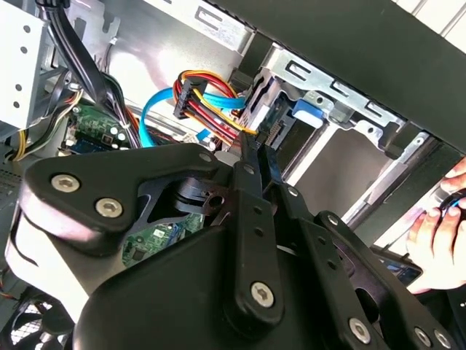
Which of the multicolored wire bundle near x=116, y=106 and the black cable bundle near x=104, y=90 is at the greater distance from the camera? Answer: The multicolored wire bundle.
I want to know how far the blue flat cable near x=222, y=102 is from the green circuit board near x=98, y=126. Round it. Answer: ~18 centimeters.
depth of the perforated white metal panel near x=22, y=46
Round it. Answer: ~14 centimeters.
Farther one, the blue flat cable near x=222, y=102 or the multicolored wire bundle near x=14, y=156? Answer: The multicolored wire bundle.
